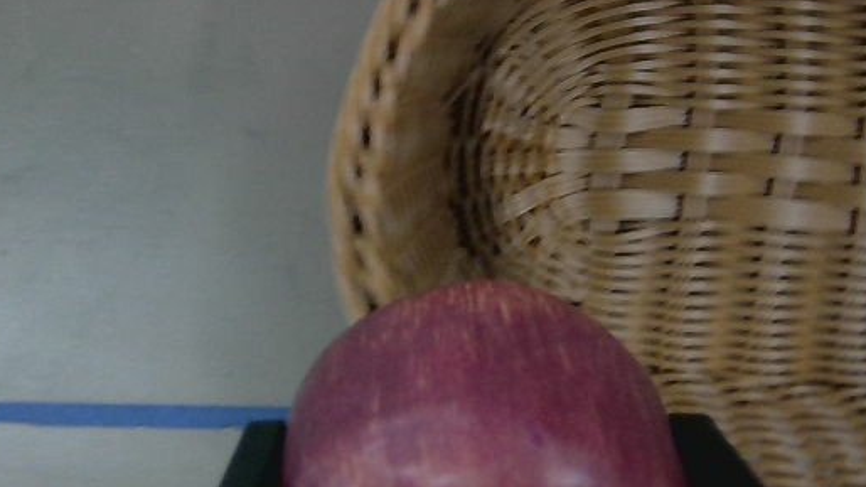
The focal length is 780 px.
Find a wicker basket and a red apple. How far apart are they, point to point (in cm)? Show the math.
Wicker basket: pixel (651, 95), depth ~ 28.7 cm
Red apple: pixel (477, 428), depth ~ 13.5 cm
Gap across the image ~ 10.4 cm
Depth gap = 28.7 - 13.5 = 15.2 cm
Total distance = sqrt(gap across the image**2 + depth gap**2) = sqrt(10.4**2 + 15.2**2) = 18.4 cm
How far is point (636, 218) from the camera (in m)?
0.290
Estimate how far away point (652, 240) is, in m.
0.291
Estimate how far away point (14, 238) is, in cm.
30.6
